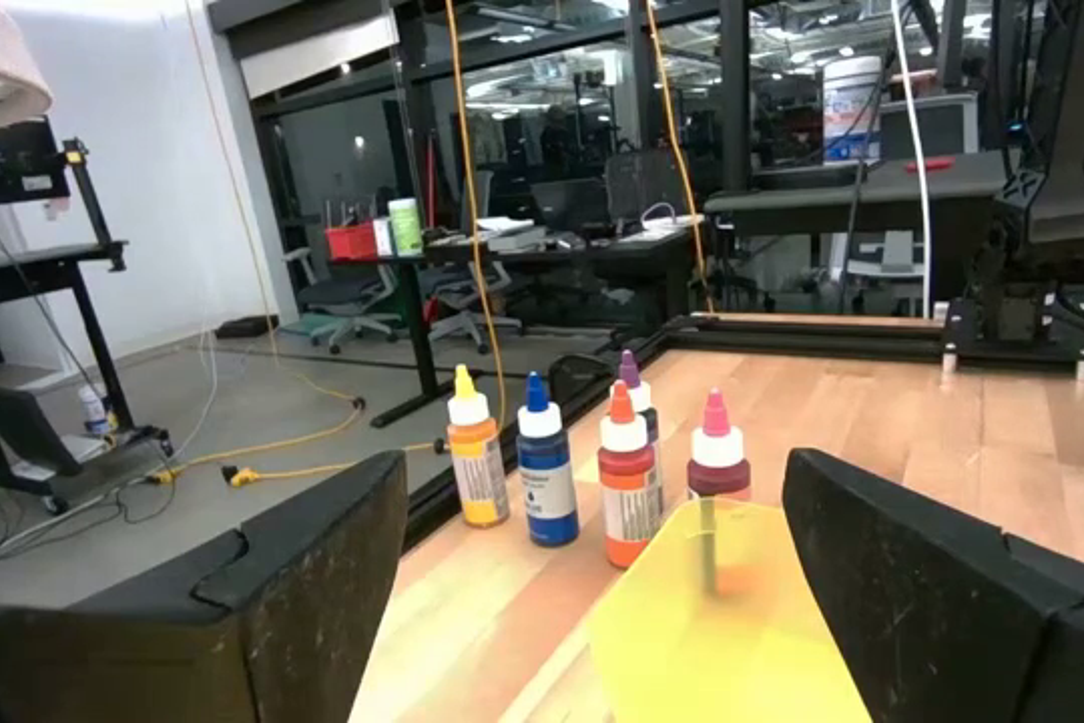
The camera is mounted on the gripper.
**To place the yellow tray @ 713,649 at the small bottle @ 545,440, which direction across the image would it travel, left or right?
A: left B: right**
A

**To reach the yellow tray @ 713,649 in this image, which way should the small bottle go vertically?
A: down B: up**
A

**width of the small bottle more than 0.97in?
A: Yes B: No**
A

